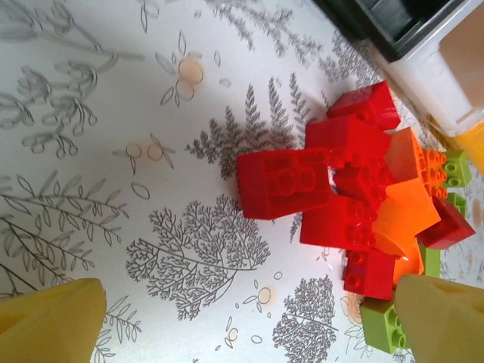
Scanning this image right to left, as in Arabic, would you reach the black plastic bin at (395,24) before or after the centre?
before
If the photo were rotated a quarter turn clockwise, would the black plastic bin at (395,24) end up nearer the bottom or top?
bottom
